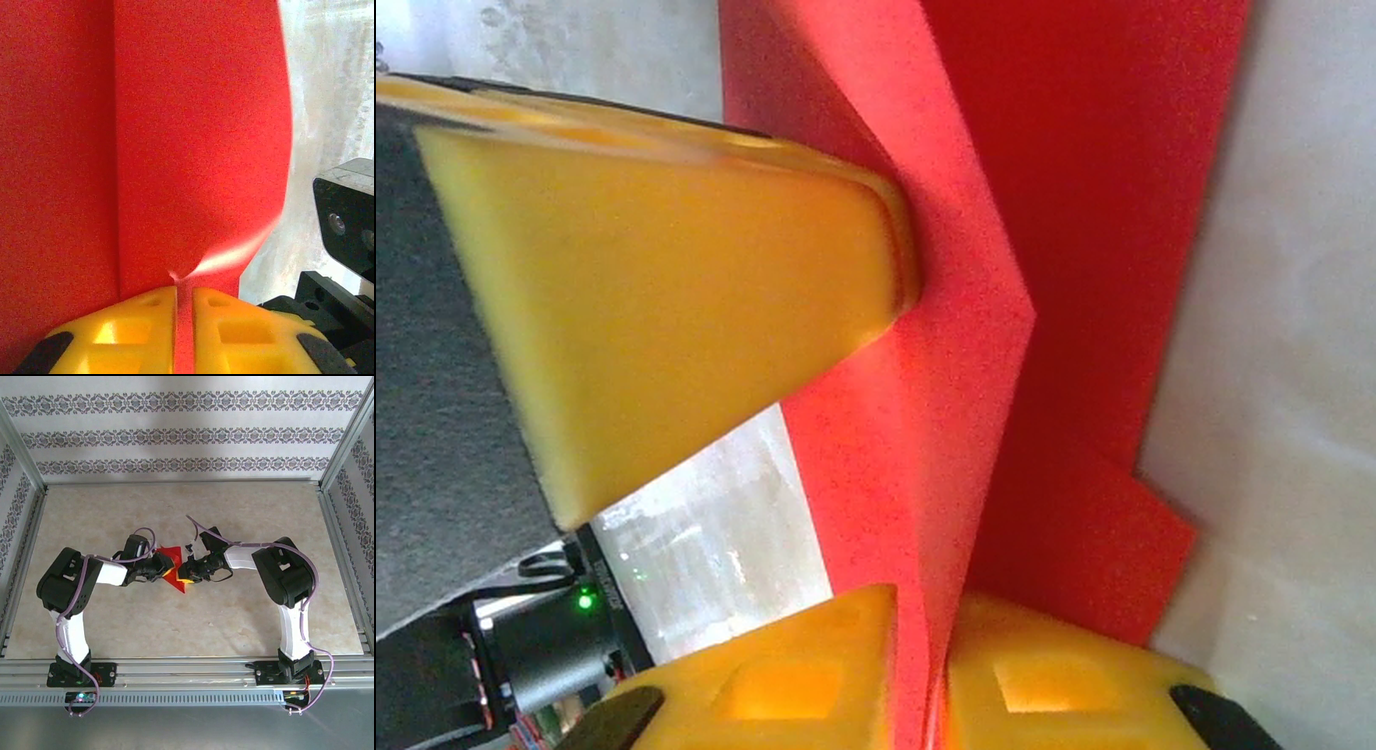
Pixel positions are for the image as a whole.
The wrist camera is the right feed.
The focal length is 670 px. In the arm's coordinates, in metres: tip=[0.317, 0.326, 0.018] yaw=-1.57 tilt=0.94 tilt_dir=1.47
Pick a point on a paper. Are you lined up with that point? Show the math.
Paper: pixel (1087, 207)
Where the gripper would land if lowered straight down: (938, 609)
Gap right in the image ~ 0.018 m
Gap up in the image ~ 0.058 m
Image right, in the arm's axes = (cos(yaw), sin(yaw)) = (cos(-1.57), sin(-1.57)) = (0.001, -1.000)
Image up, in the arm's axes = (-sin(yaw), cos(yaw)) = (1.000, 0.001)
Move = gap right * image right + gap up * image up = 0.018 * (0.001, -1.000) + 0.058 * (1.000, 0.001) = (0.058, -0.018) m
Target = tip + move = (0.317, 0.326) + (0.058, -0.018) = (0.375, 0.308) m
Length of the move = sqrt(0.058**2 + (-0.018)**2) = 0.061 m
Lined up (within 0.02 m)? 0.061 >= 0.02, so no
